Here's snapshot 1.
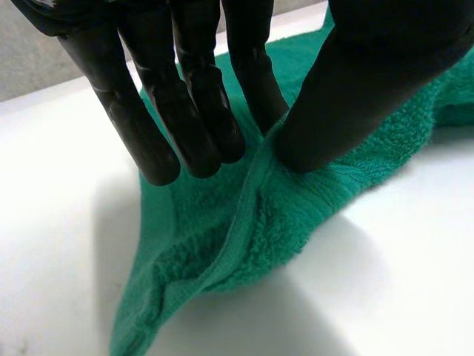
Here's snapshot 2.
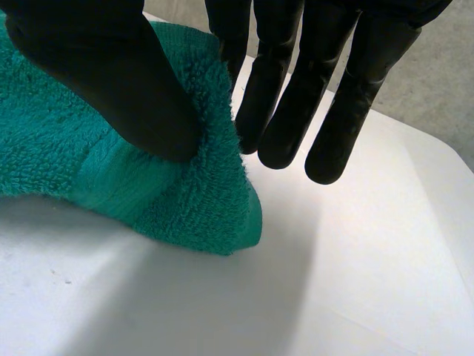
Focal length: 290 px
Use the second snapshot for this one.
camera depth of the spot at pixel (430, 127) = 0.585 m
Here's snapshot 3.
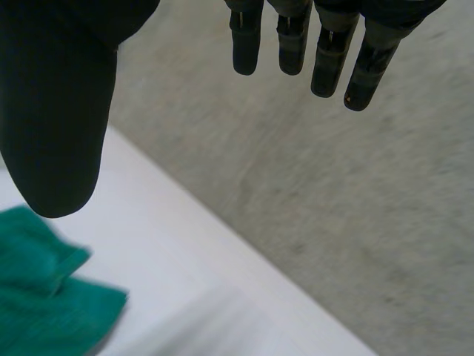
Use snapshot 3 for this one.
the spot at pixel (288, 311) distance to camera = 0.575 m
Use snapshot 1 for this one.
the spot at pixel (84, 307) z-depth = 0.193 m
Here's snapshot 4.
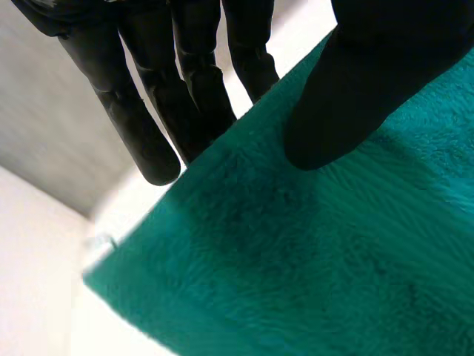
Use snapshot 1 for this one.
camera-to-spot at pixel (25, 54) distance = 0.502 m
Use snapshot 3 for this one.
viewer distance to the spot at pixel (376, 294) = 0.586 m
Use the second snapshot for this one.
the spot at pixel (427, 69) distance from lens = 0.542 m
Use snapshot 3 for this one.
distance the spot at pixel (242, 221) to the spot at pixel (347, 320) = 0.312 m
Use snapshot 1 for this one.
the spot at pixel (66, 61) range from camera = 0.532 m
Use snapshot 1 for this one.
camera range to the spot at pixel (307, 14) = 0.641 m
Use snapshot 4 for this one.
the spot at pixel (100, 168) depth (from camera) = 0.617 m
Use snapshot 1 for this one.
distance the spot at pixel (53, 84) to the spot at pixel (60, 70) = 0.029 m
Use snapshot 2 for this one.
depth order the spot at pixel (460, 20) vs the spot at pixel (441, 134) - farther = the spot at pixel (441, 134)
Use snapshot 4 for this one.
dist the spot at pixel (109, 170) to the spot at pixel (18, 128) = 0.177 m
